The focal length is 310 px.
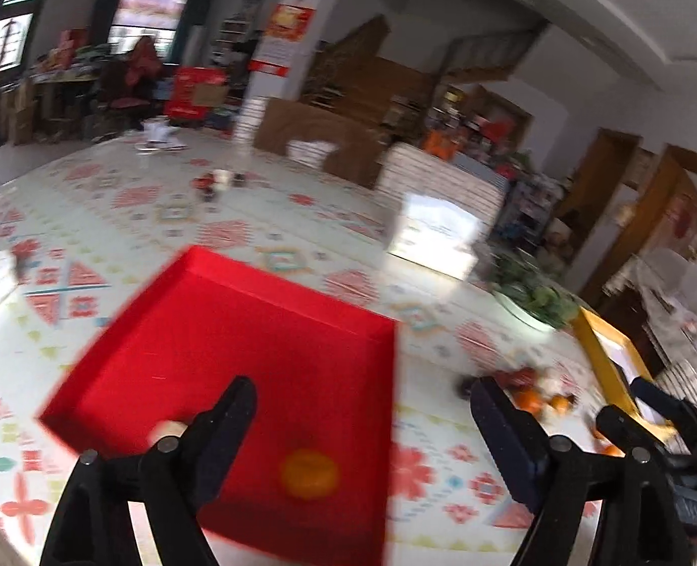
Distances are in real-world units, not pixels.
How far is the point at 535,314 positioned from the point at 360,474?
1.408 ft

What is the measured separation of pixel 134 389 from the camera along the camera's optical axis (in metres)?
0.184

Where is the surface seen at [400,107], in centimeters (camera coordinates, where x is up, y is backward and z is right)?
(210.5, -326.3, 59.8)

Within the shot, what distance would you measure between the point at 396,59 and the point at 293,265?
4823mm

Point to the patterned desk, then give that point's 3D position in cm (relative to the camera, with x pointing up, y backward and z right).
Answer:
(432, 469), at (-15.5, -21.8, 6.8)

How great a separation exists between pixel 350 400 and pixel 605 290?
6.999ft

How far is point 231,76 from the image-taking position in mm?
2171

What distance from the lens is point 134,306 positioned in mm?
212

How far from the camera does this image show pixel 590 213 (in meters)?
2.655

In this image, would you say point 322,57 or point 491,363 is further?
point 322,57

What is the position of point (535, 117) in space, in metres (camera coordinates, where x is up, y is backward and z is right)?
(2.588, -3.633, 2.816)

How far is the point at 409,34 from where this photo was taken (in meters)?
3.556

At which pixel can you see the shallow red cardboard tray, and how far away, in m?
[245,338], 0.265 m

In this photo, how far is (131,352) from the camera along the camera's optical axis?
205 millimetres

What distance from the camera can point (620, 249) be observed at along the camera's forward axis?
78.08 inches

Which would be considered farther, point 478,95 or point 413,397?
point 478,95

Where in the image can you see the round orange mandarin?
[309,474]

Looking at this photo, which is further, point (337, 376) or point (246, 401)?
point (337, 376)

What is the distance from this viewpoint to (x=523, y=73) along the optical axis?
3.315 meters

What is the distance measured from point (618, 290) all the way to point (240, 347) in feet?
7.018
